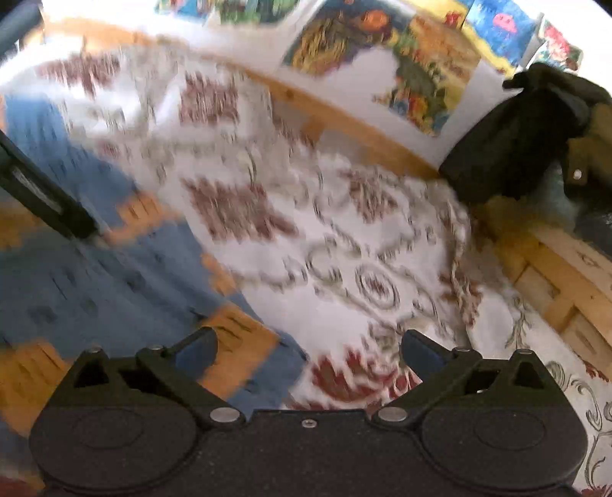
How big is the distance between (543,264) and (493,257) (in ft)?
0.425

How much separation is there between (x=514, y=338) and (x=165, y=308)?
37.3 centimetres

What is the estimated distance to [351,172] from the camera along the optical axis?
0.563m

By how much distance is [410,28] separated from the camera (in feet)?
2.062

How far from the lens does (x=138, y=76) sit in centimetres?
37.7

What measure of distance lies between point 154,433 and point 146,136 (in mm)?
455

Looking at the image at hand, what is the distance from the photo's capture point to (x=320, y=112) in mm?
723

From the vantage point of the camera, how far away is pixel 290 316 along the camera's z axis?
0.727ft

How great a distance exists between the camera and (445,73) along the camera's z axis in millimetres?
687

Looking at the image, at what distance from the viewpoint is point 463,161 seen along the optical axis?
0.572m

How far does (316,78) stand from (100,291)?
32.74 inches

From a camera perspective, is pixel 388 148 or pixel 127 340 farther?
pixel 388 148

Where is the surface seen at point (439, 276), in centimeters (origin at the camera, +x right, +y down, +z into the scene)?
(20.8, 2.0, 42.6)

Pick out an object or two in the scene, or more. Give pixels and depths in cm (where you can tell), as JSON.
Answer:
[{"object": "white sheet", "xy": [344, 244]}, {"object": "pants", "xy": [88, 290], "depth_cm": 13.1}, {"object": "black bar", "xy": [41, 190]}]

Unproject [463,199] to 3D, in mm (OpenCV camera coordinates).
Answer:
(343, -144, 566)

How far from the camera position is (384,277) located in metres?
0.377

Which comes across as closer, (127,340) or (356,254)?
(127,340)

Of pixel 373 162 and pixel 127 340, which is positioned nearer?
pixel 127 340
